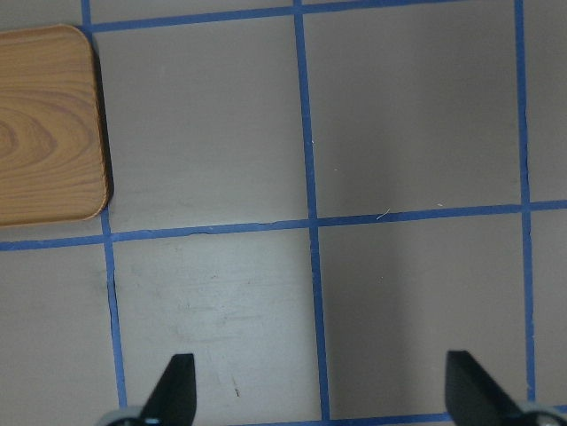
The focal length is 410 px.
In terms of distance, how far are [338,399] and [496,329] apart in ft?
0.659

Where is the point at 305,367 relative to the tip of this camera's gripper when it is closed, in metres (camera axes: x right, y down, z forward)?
(0.009, 0.125, 0.322)

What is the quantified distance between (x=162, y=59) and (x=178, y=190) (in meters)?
0.149

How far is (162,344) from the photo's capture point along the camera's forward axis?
19.13 inches

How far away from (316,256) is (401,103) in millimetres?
199

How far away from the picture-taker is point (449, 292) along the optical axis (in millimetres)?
473

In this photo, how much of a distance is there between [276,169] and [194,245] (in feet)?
0.429

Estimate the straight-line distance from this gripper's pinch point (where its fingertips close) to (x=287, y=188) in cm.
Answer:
32.3

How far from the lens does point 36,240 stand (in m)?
0.483

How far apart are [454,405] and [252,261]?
35.3cm

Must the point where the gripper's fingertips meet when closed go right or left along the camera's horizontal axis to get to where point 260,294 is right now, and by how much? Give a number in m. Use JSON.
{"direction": "left", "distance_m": 0.043}

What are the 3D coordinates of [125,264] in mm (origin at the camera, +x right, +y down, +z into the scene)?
(-190, 61, 481)

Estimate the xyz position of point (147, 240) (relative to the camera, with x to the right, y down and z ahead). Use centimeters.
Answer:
(-16.4, 3.4, 47.9)

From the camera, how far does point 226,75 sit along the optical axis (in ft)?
1.528

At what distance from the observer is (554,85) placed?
456 mm

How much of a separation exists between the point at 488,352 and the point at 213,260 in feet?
1.109

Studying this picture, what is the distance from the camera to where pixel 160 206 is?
0.476 meters

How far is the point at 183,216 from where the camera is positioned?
0.476 m

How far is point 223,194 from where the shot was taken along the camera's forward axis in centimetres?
47.4

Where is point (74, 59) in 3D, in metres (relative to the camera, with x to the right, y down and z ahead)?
(-0.242, -0.173, 0.465)

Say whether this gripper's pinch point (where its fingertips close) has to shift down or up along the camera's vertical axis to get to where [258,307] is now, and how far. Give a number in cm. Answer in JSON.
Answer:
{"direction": "down", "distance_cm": 5.3}

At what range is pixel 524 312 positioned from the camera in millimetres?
472
